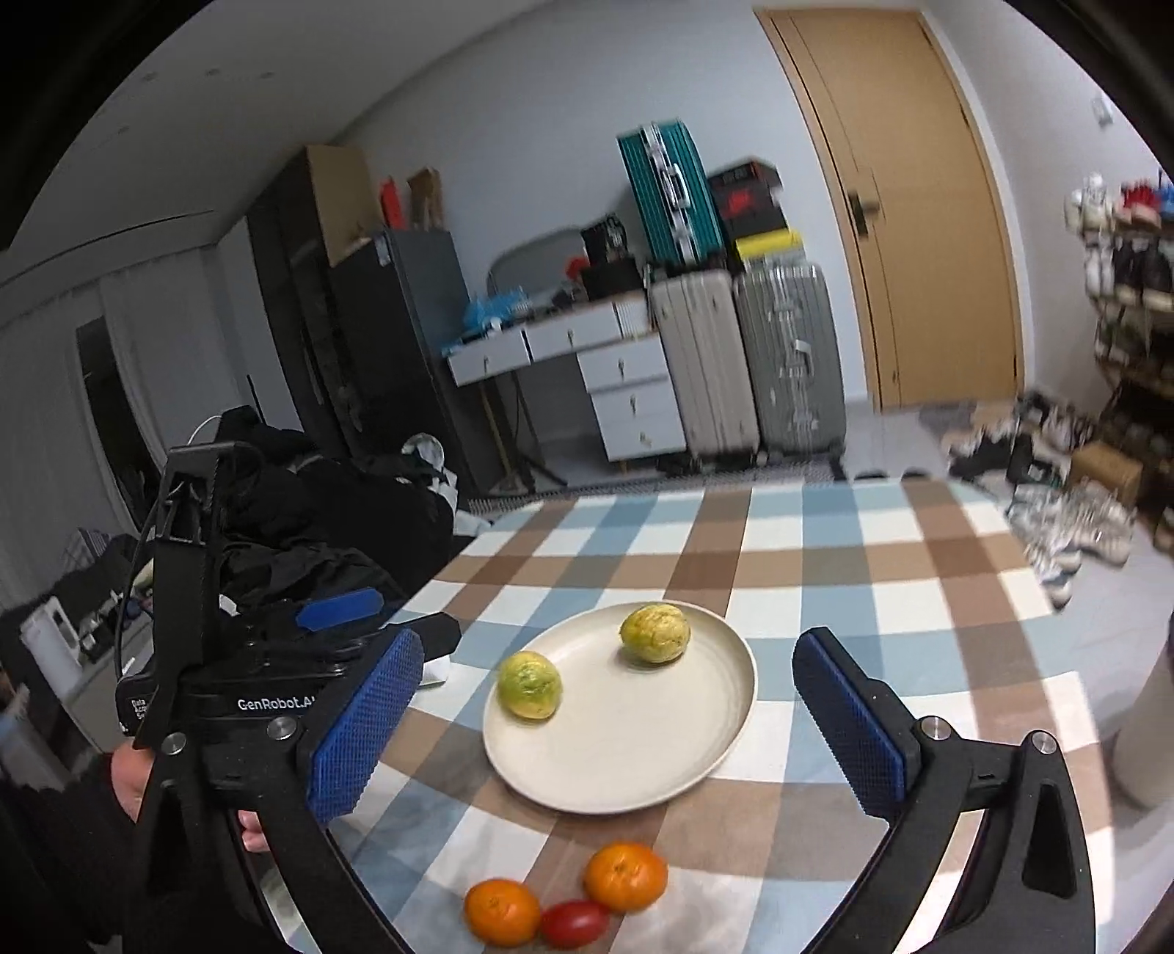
<question>Check whether the width of the wrinkled yellow fruit located at (654, 634) is under 2.3 centimeters.
(1) No (2) Yes</question>
<answer>(1) No</answer>
<question>What's the depth to the cream plate located at (633, 733)?
(1) 28.4 centimeters (2) 49.0 centimeters (3) 84.5 centimeters (4) 145.7 centimeters</question>
<answer>(1) 28.4 centimeters</answer>
<question>How far is the wrinkled yellow fruit located at (654, 634) from where the picture was taken?
(1) 59.0 centimeters (2) 206.9 centimeters (3) 110.5 centimeters (4) 31.5 centimeters</question>
<answer>(4) 31.5 centimeters</answer>
